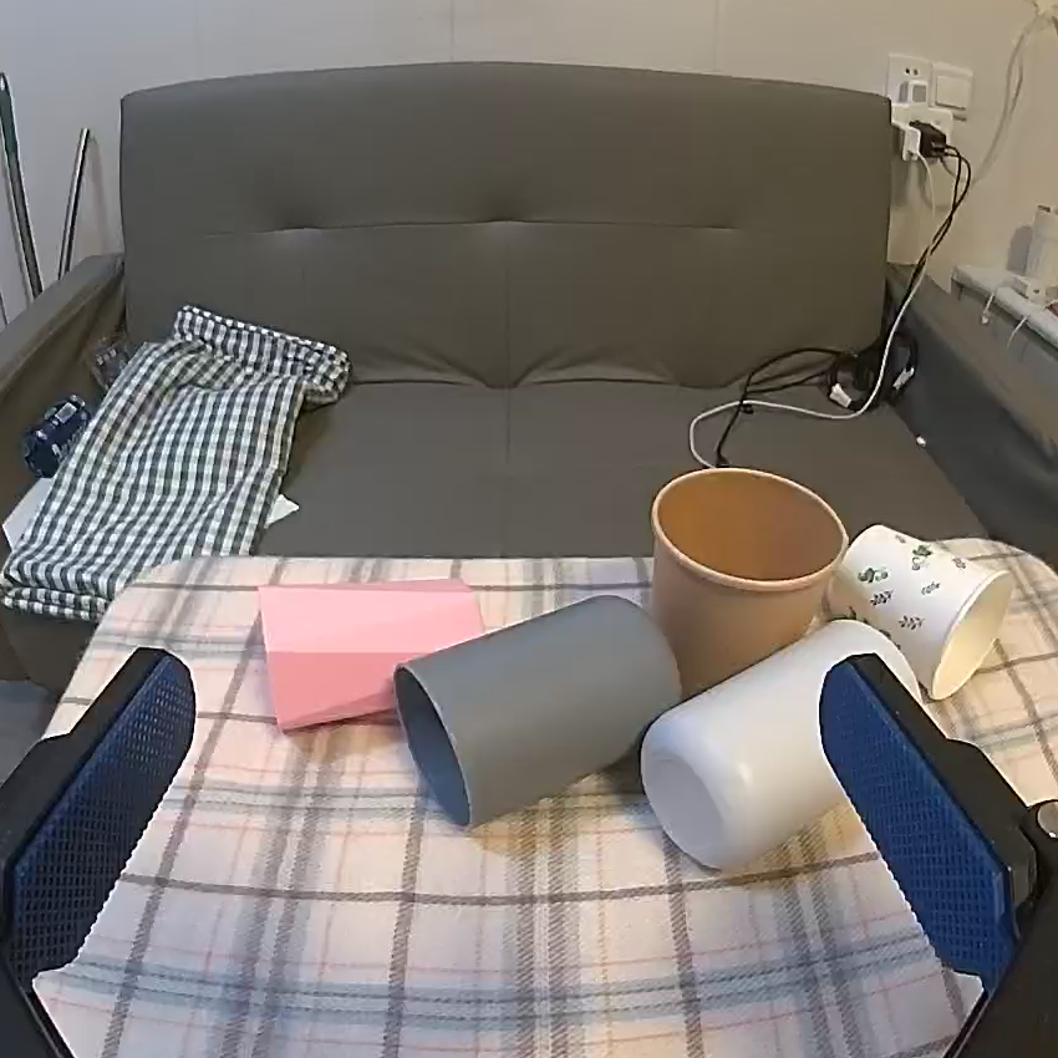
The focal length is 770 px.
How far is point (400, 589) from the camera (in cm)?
33.5
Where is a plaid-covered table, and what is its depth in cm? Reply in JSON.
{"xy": [484, 959], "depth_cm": 23.3}
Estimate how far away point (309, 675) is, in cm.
29.8
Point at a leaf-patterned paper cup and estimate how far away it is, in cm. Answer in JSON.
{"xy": [926, 604], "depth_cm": 32.3}
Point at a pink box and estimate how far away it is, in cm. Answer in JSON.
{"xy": [366, 647], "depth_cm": 30.4}
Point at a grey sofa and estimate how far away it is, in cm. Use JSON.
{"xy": [509, 286], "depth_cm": 106.5}
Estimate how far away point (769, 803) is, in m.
0.240
